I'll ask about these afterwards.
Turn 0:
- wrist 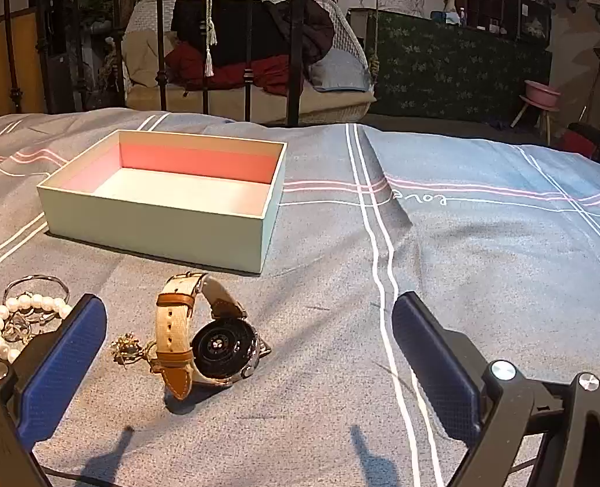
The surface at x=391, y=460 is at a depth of 14.3cm.
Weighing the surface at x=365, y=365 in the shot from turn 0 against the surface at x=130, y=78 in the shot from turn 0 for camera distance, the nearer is the surface at x=365, y=365 in the shot from turn 0.
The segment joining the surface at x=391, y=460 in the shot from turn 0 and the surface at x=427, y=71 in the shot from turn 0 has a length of 260.9cm.
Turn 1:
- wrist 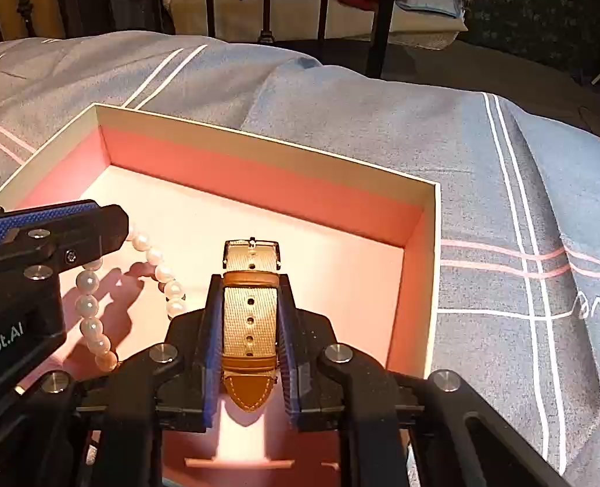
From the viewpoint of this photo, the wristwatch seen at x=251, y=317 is 11.0cm away.
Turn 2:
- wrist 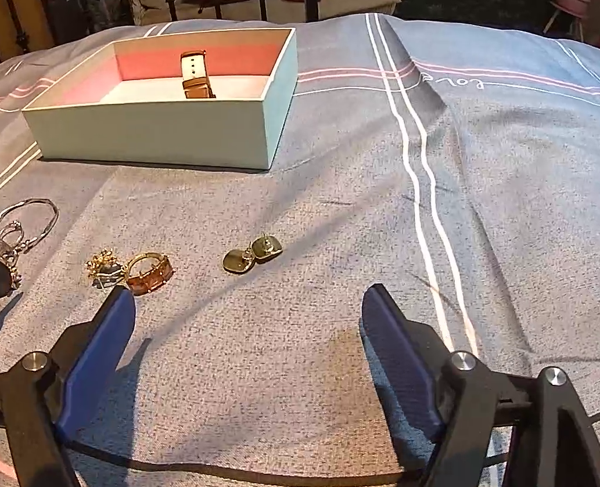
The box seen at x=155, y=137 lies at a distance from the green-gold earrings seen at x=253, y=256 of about 11.1cm.
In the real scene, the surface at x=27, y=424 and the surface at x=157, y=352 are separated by 8.1cm, point to point.
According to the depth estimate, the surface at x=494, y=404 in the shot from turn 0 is 6.4cm from the camera.
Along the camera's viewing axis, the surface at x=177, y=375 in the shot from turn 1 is 7.6cm out.
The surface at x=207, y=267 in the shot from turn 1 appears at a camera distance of 17.7cm.
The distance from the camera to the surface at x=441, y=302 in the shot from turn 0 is 24.6cm.
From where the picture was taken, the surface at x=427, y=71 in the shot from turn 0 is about 222.7cm away.
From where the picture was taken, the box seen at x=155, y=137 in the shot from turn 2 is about 20.8cm away.
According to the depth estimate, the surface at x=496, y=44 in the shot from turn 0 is 219.2cm from the camera.
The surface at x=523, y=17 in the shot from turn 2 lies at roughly 191.8cm from the camera.
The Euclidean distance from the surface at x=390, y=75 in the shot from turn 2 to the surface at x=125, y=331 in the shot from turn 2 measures 31.3cm.
